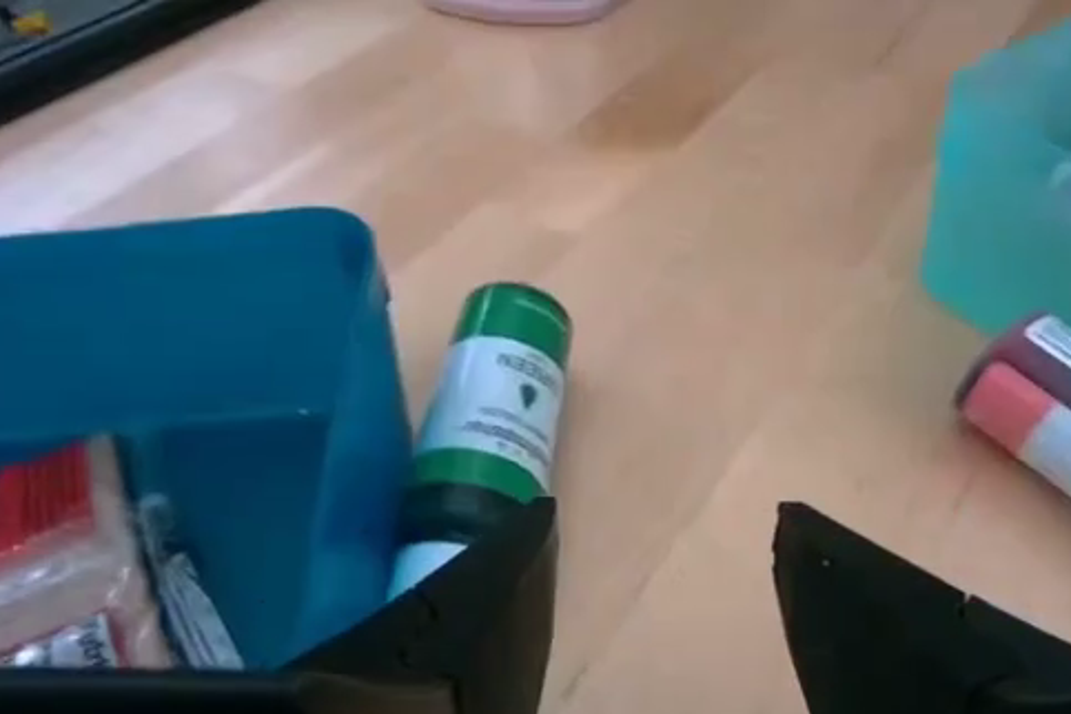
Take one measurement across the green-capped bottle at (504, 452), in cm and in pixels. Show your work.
Physical size ≈ 3.3 cm
Endpoints: (422, 432), (551, 464)
Size in pixels = √((551 − 422)² + (464 − 432)²) = 133 px
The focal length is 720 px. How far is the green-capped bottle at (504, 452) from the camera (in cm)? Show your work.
Distance from the camera = focal length × physical size / size in pixels = 720 × 3.3 / 133 = 17.9 cm
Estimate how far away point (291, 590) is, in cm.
18.6
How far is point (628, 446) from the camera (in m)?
0.21
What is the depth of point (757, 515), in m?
0.20
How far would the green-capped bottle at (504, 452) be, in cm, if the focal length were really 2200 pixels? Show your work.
Distance from the camera = focal length × physical size / size in pixels = 2200 × 3.3 / 133 = 54.6 cm
